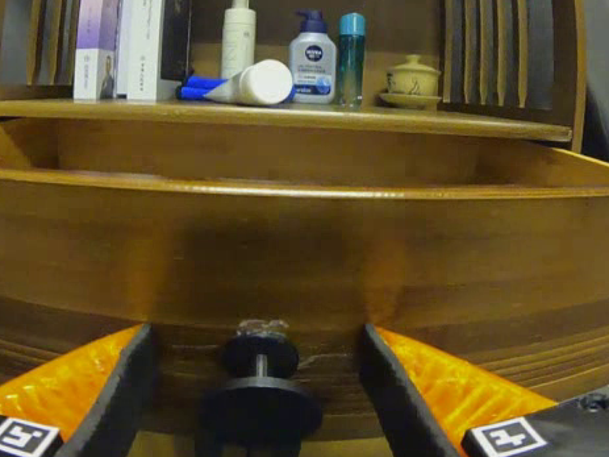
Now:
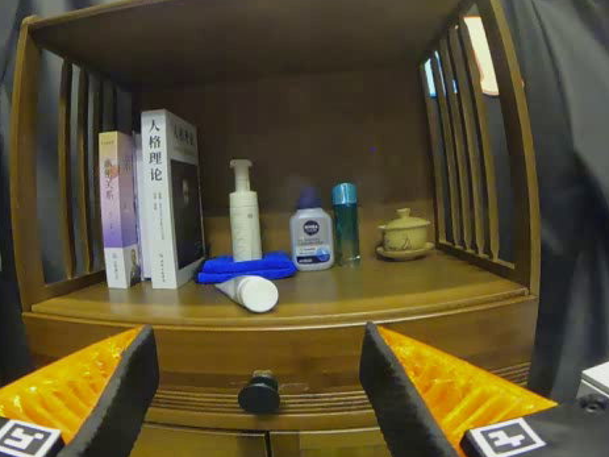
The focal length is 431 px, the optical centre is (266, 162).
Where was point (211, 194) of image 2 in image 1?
[201, 19]
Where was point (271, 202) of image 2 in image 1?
[269, 32]
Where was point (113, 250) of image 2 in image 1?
[86, 52]
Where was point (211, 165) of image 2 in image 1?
out of view
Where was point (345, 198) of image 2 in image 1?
[353, 28]
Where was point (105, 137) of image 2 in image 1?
out of view
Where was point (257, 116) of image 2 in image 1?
out of view
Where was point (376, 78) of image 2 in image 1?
out of view
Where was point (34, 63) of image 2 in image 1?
out of view
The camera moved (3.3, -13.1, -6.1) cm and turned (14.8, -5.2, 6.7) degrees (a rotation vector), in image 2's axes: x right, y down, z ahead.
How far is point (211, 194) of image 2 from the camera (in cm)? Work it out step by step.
Match in image 1: (201, 19)
Lens distortion: too large to triangulate
Estimated depth ≈ 74.5 cm
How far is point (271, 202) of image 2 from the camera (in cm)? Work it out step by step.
Match in image 1: (269, 32)
Lens distortion: too large to triangulate
Estimated depth ≈ 73.2 cm
